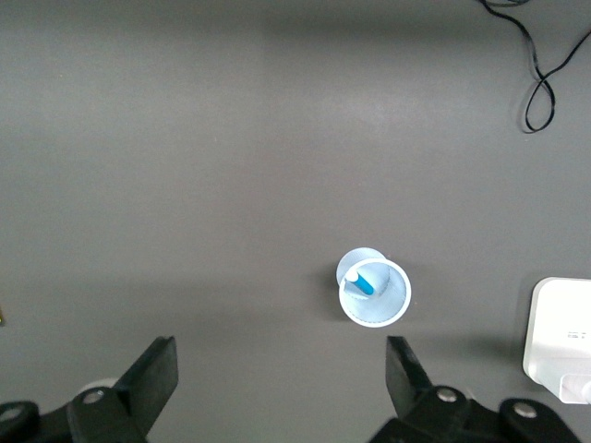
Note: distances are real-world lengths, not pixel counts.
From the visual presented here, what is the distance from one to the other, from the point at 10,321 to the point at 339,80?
63.0 cm

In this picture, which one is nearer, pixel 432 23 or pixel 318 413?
pixel 432 23

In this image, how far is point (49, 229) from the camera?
1.775 feet

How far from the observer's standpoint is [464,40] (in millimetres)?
500

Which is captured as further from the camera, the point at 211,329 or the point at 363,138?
the point at 211,329

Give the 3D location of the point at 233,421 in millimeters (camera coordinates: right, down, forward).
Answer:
(-106, 324, 580)

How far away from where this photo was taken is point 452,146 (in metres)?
0.519

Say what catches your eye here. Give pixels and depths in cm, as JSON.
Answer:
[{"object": "blue felt-tip marker", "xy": [366, 281], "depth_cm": 47.6}]

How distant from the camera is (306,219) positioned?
0.535 metres

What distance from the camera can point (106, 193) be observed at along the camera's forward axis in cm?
53.3

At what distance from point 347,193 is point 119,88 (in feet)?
1.197

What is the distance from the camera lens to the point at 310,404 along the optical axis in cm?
57.4

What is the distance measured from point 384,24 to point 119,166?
1.425 ft

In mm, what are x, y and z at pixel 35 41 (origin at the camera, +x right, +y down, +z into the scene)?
(-374, -258, 506)

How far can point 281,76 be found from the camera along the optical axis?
50.9cm

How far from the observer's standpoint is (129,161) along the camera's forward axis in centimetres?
52.6
